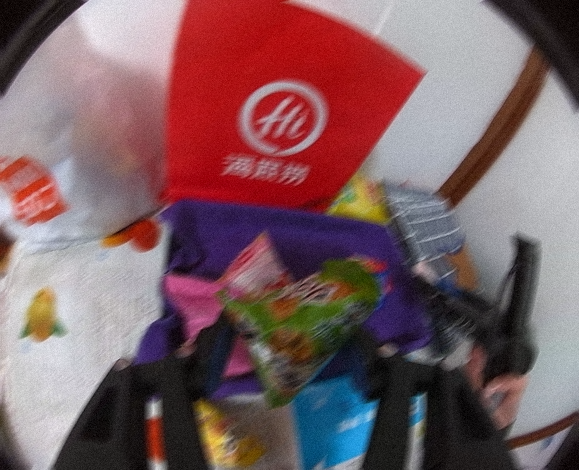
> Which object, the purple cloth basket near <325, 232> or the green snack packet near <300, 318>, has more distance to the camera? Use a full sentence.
Between the purple cloth basket near <325, 232> and the green snack packet near <300, 318>, the more distant from the lens is the purple cloth basket.
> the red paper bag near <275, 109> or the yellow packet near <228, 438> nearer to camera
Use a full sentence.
Of the red paper bag near <275, 109> and the yellow packet near <228, 438>, the camera is closer to the yellow packet.
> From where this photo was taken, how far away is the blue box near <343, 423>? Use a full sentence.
Relative to the camera, the blue box near <343, 423> sits at a depth of 14.1 centimeters.
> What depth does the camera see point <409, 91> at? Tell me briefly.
The depth of point <409, 91> is 15.8 centimeters.
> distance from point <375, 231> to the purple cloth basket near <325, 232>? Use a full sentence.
The vector from point <375, 231> to the purple cloth basket near <325, 232> has a length of 8.9 centimeters.
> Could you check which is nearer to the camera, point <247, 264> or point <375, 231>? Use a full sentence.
Between point <375, 231> and point <247, 264>, the nearer to the camera turns out to be point <247, 264>.
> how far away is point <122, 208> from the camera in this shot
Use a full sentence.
The estimated depth of point <122, 208> from the camera is 20.1 centimeters.
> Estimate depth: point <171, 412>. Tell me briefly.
Looking through the camera, point <171, 412> is about 4.4 centimeters away.
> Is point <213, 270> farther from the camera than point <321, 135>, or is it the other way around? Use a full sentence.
When point <213, 270> and point <321, 135> are compared by camera distance, the farther is point <213, 270>.
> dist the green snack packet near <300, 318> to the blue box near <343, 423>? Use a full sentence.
The estimated distance from the blue box near <343, 423> to the green snack packet near <300, 318> is 13.9 centimeters.
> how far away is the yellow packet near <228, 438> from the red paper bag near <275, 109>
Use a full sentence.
The actual distance between the red paper bag near <275, 109> and the yellow packet near <228, 438> is close to 28.1 centimeters.
